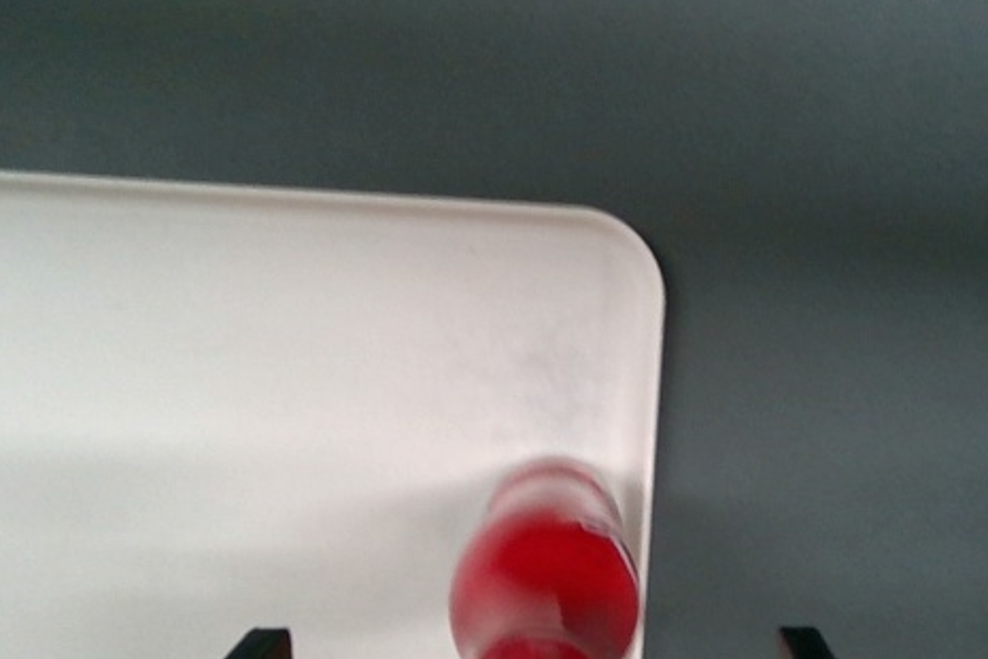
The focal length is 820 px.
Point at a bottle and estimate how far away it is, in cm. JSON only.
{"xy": [547, 579], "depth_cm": 19.2}
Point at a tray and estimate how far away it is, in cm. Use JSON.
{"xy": [196, 413], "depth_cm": 31.9}
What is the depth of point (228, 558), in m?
0.321
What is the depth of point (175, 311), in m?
0.318
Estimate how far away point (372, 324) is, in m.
0.321
